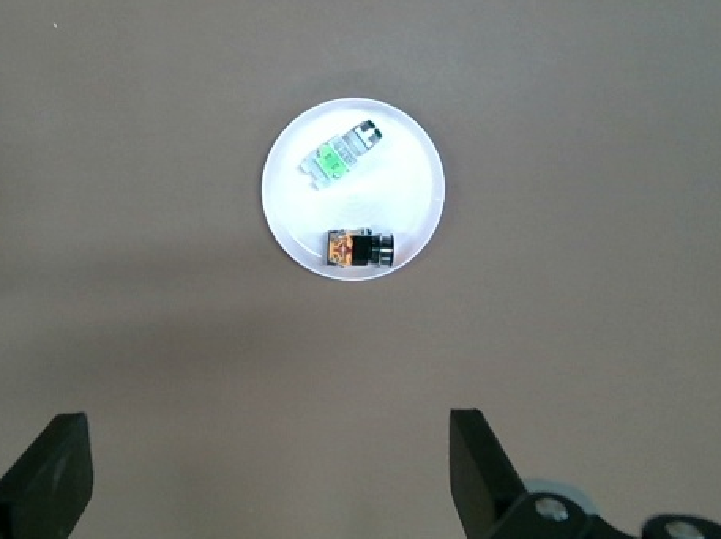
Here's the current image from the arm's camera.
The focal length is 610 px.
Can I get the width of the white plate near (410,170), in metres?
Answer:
around 0.185 metres
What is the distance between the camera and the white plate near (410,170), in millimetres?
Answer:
around 628 millimetres
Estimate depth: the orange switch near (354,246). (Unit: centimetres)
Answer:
around 60.8 centimetres
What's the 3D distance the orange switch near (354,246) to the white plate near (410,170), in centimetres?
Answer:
around 9.9 centimetres
